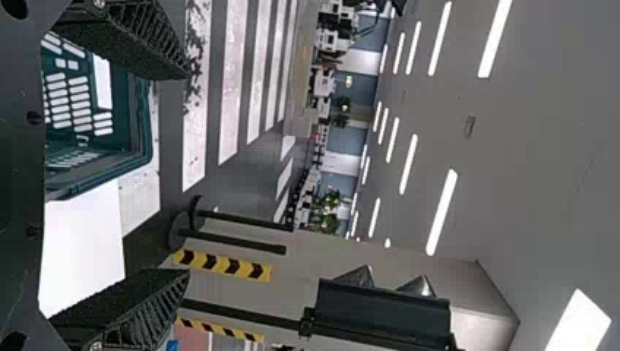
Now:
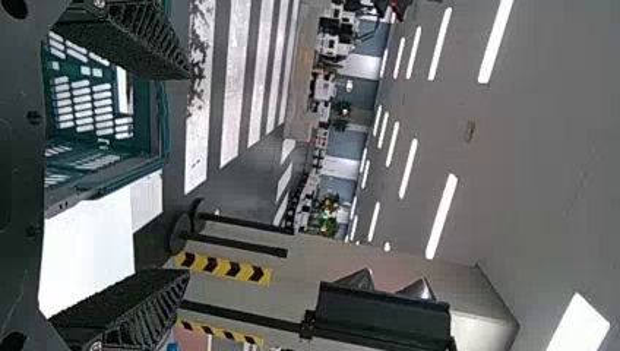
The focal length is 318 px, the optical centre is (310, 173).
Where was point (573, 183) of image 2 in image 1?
[575, 178]
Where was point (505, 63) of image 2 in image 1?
[505, 58]
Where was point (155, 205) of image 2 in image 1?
[152, 203]
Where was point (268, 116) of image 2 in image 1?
[267, 112]
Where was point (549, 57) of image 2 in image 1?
[550, 51]
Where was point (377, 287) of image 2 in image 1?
[377, 284]
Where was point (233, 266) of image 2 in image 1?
[232, 264]
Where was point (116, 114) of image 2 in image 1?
[94, 109]
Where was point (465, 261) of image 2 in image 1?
[466, 257]
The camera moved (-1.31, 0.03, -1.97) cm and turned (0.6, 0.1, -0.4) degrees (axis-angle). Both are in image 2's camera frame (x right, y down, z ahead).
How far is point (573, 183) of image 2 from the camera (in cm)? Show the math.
In image 1: (575, 178)
Lens distortion: small
With the camera's turn undone = (575, 178) rotated by (-0.6, -0.1, 0.4) degrees = (574, 183)
Shift in x = 574 − 573 = 1 px, too small to triangulate
Depth by eye ≈ 207.0 cm
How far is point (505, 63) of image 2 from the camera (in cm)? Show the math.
In image 1: (505, 58)
Lens distortion: small
With the camera's turn undone = (505, 58) rotated by (-0.6, -0.1, 0.4) degrees = (504, 63)
Shift in x = 504 − 505 = -1 px, too small to triangulate
Depth by eye ≈ 329.5 cm
